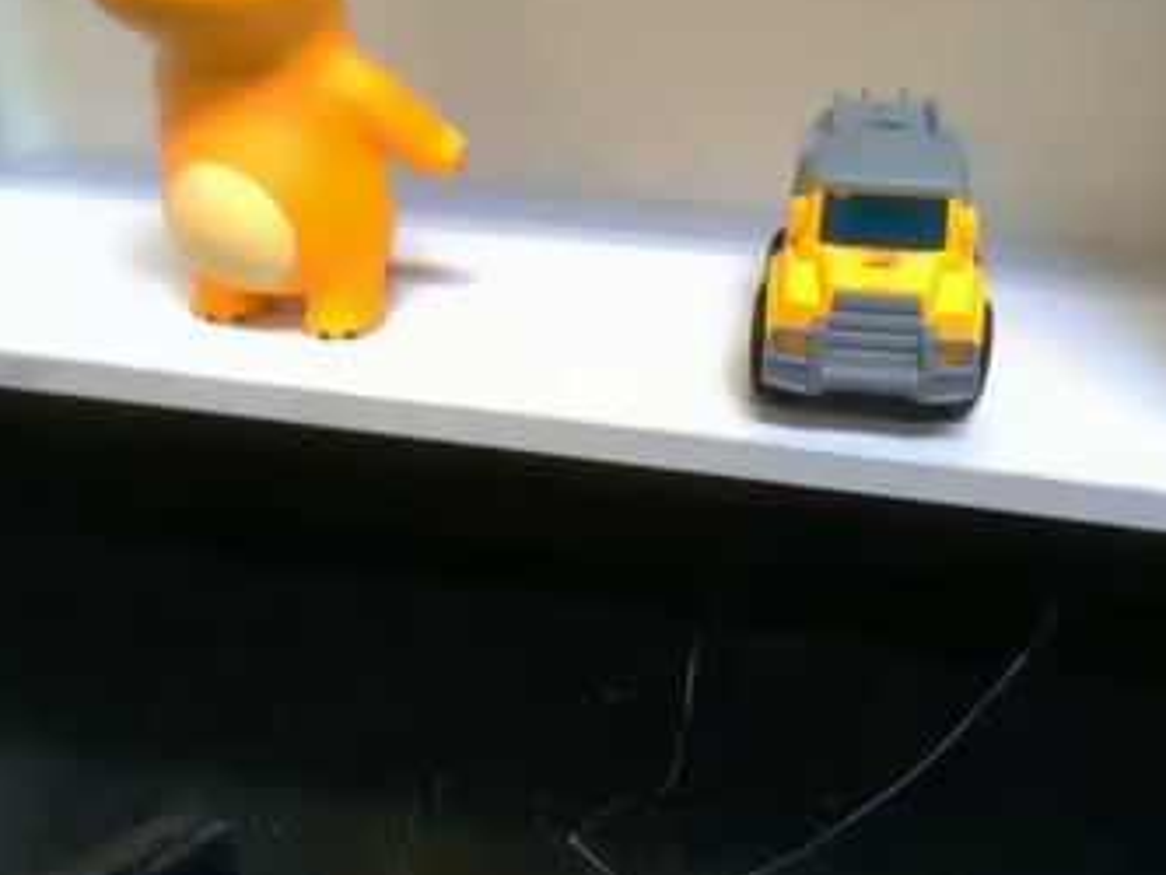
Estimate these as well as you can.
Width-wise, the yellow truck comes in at fifty-four millimetres.
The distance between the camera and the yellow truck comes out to two hundred eighty-nine millimetres.
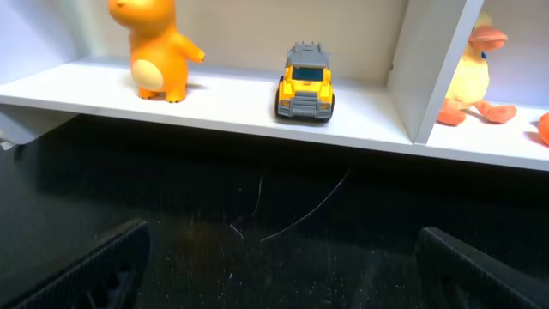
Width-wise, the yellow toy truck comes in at fifty-three millimetres.
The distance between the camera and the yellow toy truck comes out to two hundred eighty-nine millimetres.
